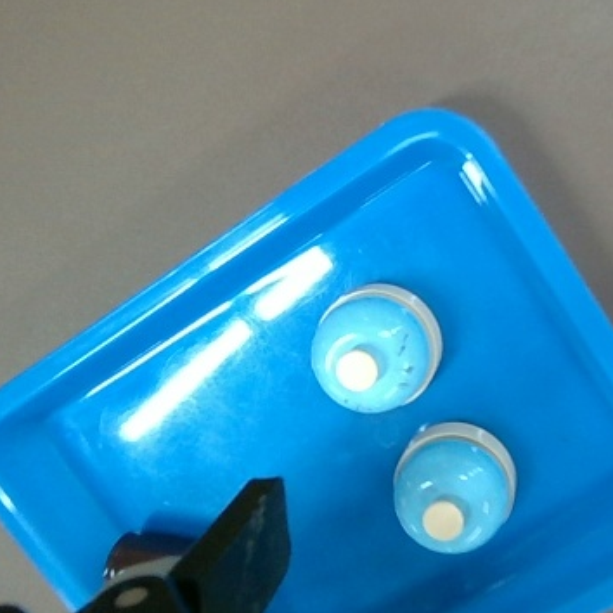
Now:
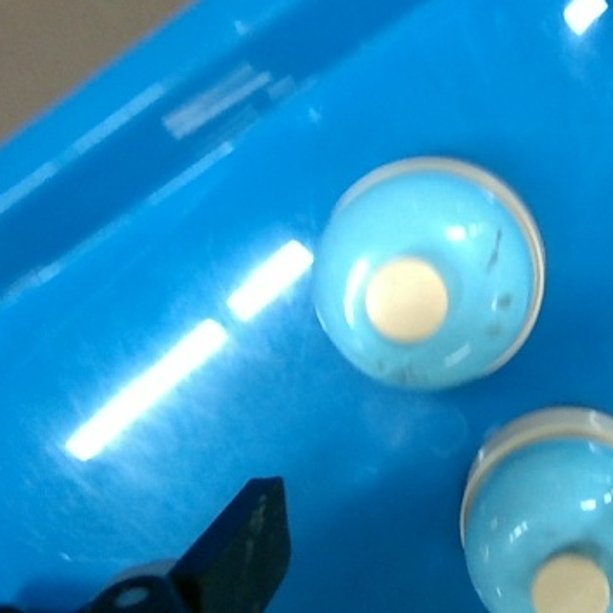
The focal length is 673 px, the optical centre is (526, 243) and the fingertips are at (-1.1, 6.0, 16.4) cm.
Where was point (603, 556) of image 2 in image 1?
[461, 503]
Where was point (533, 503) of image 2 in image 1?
[427, 474]
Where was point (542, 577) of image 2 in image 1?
[428, 513]
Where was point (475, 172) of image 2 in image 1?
[401, 295]
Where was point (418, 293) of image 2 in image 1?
[362, 366]
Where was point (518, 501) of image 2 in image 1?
[420, 473]
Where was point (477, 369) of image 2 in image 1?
[399, 402]
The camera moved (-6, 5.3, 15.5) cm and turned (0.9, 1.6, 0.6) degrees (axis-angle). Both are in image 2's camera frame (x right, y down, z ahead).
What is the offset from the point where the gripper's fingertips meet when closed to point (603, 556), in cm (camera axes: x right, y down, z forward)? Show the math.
Match in image 1: (461, 503)
Lens distortion: small
With the camera's turn undone = (461, 503) rotated by (-0.9, -1.6, -0.6) degrees = (444, 517)
Parallax in x = 444 - 603 = -159 px
Pixels from centre = 444 - 526 = -82 px
Depth = (focal length · move right - pixels from centre · move ahead) / parallax = (673 · (-6) - (-82) · 15.5) / (-159) = (-4038 - (-1271)) / (-159) = -2767 / (-159) = 17.4 cm
Right of the camera = (x - centre x) · depth / focal length = (603 - 526) · 17.4 / 673 = 2.0 cm
Down from the camera = (y - centre y) · depth / focal length = (556 - 243) · 17.4 / 673 = 8.1 cm
From the fingertips = (right, down, depth) - fingertips = (2.0, 8.1, 17.4) - (-1.1, 6.0, 16.4) = (3.1, 2.1, 1.0) cm
Would the fingertips close on that exact spot? no
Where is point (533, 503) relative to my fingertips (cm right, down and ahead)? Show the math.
Match in image 1: (427, 474)
Lens distortion: small
With the camera's turn undone = (427, 474) rotated by (-0.9, -1.6, -0.6) degrees = (410, 488)
Parallax in x = 410 - 533 = -123 px
Pixels from centre = 410 - 526 = -116 px
Depth = (focal length · move right - pixels from centre · move ahead) / parallax = (673 · (-6) - (-116) · 15.5) / (-123) = (-4038 - (-1798)) / (-123) = -2240 / (-123) = 18.2 cm
Right of the camera = (x - centre x) · depth / focal length = (533 - 526) · 18.2 / 673 = 0.2 cm
Down from the camera = (y - centre y) · depth / focal length = (503 - 243) · 18.2 / 673 = 7.0 cm
From the fingertips = (right, down, depth) - fingertips = (0.2, 7.0, 18.2) - (-1.1, 6.0, 16.4) = (1.3, 1.0, 1.8) cm
Would the fingertips close on that exact spot? no
